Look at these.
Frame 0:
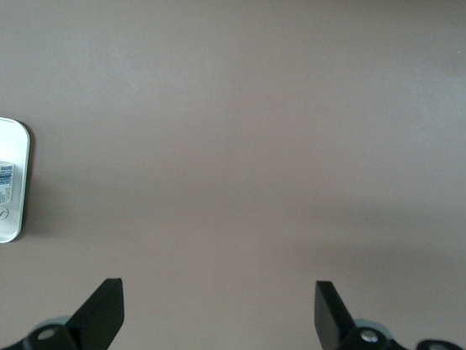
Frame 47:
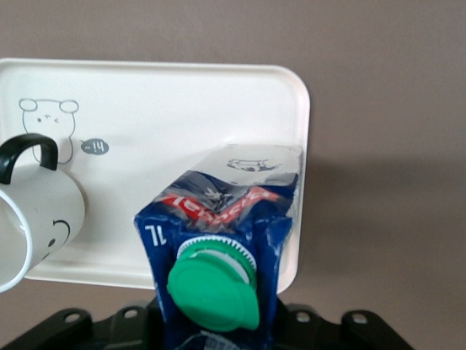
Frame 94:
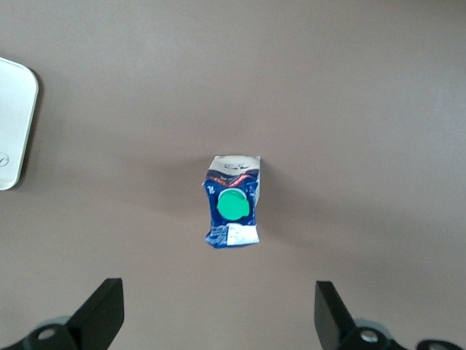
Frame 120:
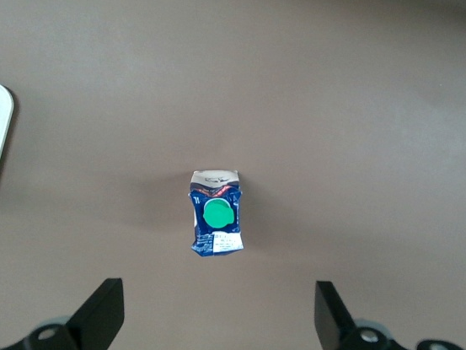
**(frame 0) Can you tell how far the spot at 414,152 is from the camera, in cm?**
52.9 cm, roughly.

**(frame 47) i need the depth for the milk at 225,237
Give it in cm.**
I'd say 10.4 cm.

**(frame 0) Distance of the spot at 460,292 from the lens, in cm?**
56.0 cm.

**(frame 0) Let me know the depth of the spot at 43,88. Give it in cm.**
It's about 55.6 cm away.

